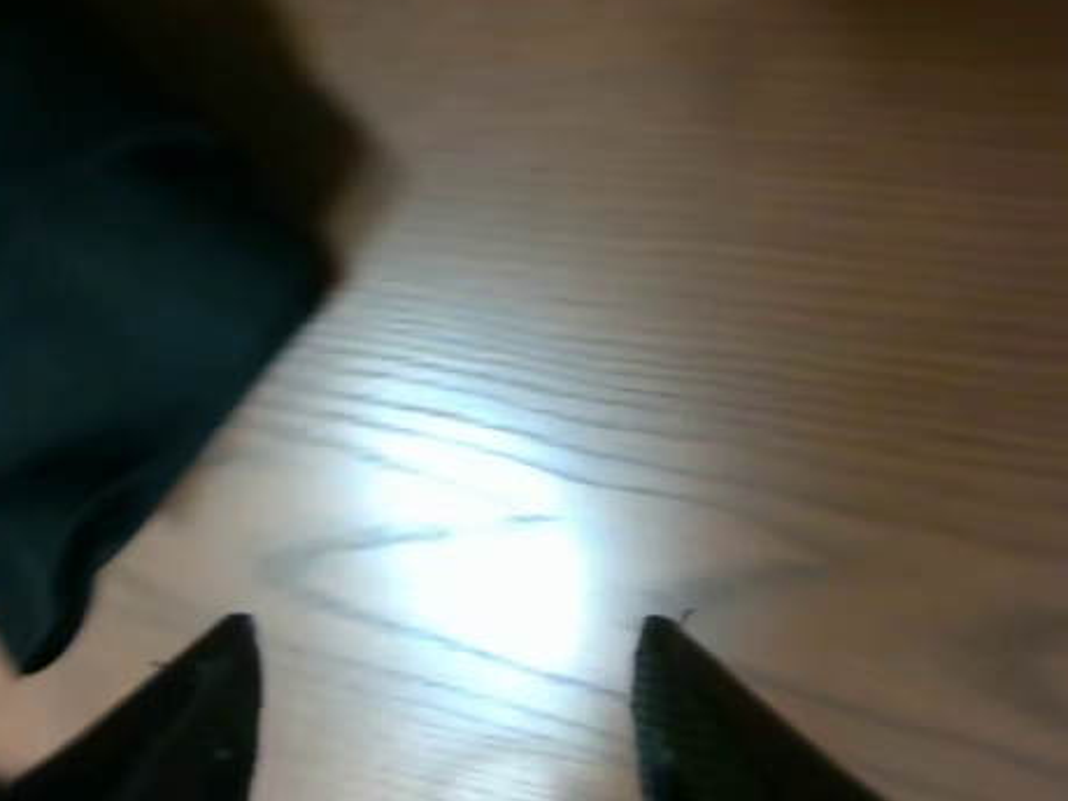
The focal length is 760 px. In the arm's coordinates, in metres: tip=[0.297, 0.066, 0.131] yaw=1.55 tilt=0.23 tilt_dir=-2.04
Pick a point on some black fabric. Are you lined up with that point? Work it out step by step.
Black fabric: at (8, 257)
Going straight down, the gripper lands at: (550, 364)
Gap right in the image ~ -0.132 m
Gap up in the image ~ 0.035 m
Image right, in the arm's axes = (cos(yaw), sin(yaw)) = (cos(1.55), sin(1.55)) = (0.021, 1.000)
Image up, in the arm's axes = (-sin(yaw), cos(yaw)) = (-1.000, 0.021)
Move = gap right * image right + gap up * image up = -0.132 * (0.021, 1.000) + 0.035 * (-1.000, 0.021) = (-0.038, -0.131) m
Target = tip + move = (0.297, 0.066) + (-0.038, -0.131) = (0.259, -0.065) m
Length of the move = sqrt((-0.038)**2 + (-0.131)**2) = 0.136 m
Lined up (within 0.02 m)? 0.136 >= 0.02, so no
